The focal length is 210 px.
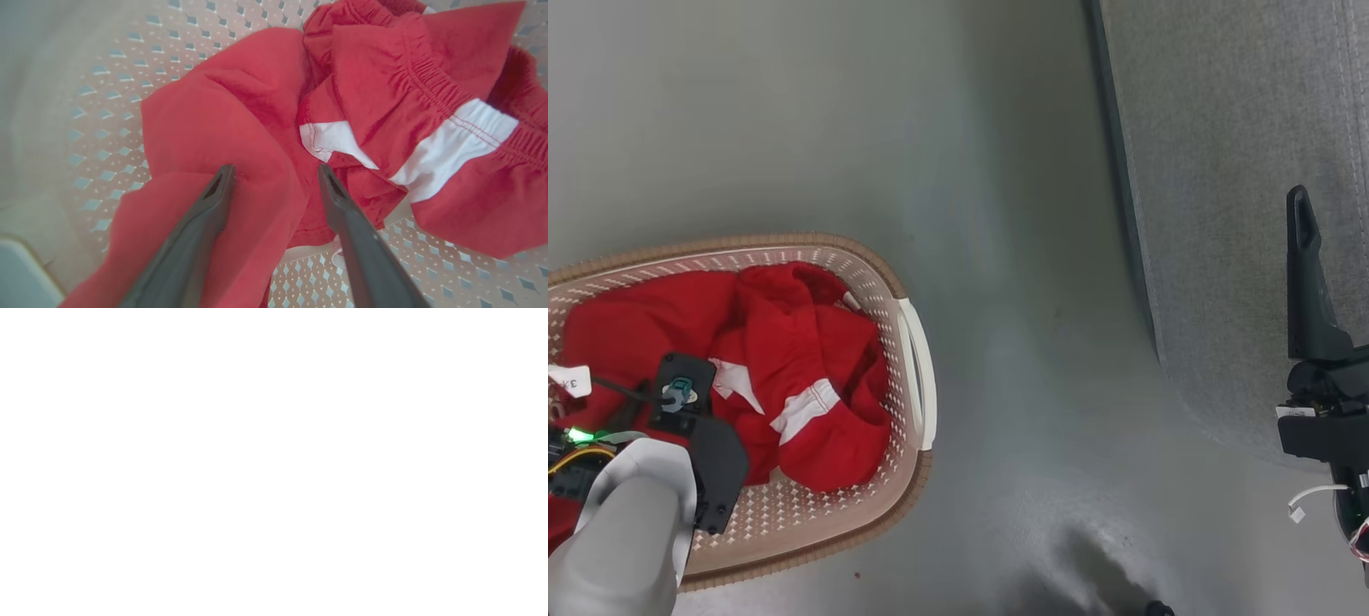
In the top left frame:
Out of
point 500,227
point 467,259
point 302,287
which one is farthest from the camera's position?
point 302,287

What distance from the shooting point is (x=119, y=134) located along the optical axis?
0.139 metres

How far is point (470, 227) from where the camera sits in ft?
0.374

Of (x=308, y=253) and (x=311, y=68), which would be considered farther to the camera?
(x=308, y=253)

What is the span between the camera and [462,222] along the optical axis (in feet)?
0.384

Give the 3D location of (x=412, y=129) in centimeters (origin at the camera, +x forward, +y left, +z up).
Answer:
(11.8, -8.0, 1.9)

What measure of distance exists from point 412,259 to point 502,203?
7.2 centimetres

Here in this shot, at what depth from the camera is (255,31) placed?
156 millimetres

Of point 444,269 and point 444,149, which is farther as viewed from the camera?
point 444,269

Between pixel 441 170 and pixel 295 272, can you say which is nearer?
pixel 441 170

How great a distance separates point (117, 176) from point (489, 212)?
0.226 m

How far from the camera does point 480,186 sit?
11.0 centimetres

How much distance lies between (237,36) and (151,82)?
0.233ft

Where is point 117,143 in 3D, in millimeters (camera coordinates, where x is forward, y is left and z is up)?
(139, 107, 13)

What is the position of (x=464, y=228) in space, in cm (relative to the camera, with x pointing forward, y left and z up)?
(11.6, -11.2, -4.0)

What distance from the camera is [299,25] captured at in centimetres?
16.8

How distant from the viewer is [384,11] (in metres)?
0.132

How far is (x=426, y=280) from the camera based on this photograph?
0.136m

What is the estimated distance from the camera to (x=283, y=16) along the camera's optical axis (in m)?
0.158

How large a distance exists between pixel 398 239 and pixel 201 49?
21.2 centimetres

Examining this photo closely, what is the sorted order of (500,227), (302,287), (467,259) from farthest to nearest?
1. (302,287)
2. (467,259)
3. (500,227)

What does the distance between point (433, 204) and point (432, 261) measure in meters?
0.052
